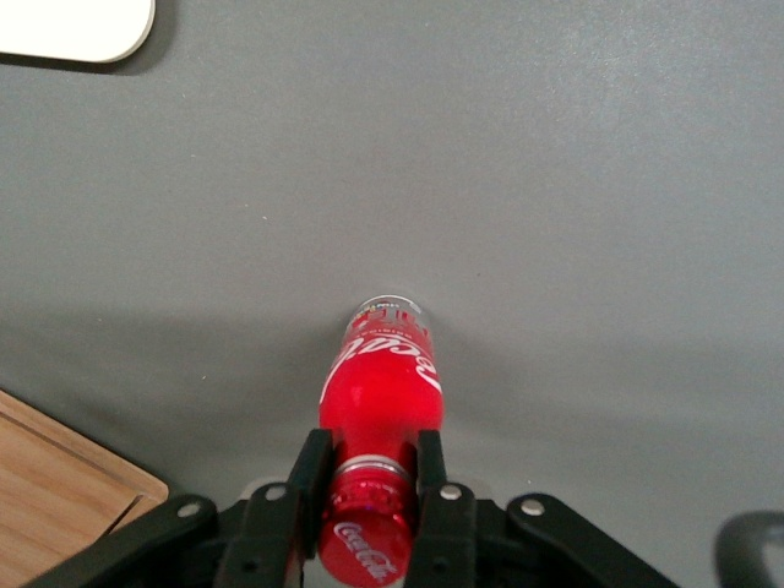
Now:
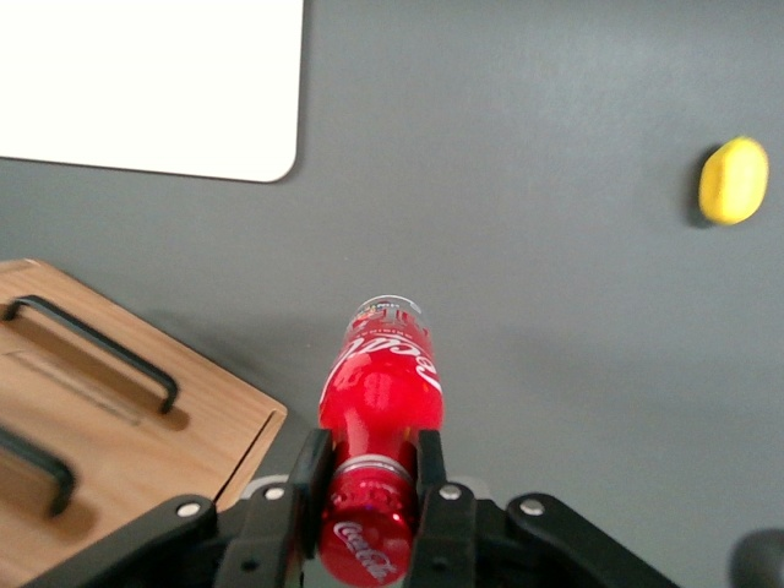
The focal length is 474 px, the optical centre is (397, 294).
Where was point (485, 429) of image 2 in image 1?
hidden
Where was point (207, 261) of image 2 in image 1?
[3, 223]
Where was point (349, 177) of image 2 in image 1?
[262, 52]
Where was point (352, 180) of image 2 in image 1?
[267, 60]
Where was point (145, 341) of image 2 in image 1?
out of view
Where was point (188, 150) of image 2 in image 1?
out of view
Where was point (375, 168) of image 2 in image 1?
[311, 34]
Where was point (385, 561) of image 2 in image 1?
moved
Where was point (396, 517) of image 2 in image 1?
moved
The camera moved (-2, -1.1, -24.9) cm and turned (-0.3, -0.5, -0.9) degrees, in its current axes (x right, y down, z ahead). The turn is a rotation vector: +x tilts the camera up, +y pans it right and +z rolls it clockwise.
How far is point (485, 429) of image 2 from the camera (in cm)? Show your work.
In image 1: hidden, so can't triangulate
Depth ≈ 58.1 cm
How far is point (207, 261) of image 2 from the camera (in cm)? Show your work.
In image 1: (3, 223)
Lens distortion: small
Corrected for the turn = (3, 223) rotated by (0.3, 0.5, 0.9) degrees = (11, 215)
Disparity in x = 11 − 207 = -196 px
Pixels from centre = 11 − 397 = -386 px
Depth = (focal length × move right − pixels from centre × move ahead) / disparity = (474 × (-2) − (-386) × (-24.9)) / (-196) = (-948 − 9611.4) / (-196) = -10559.4 / (-196) = 53.9 cm
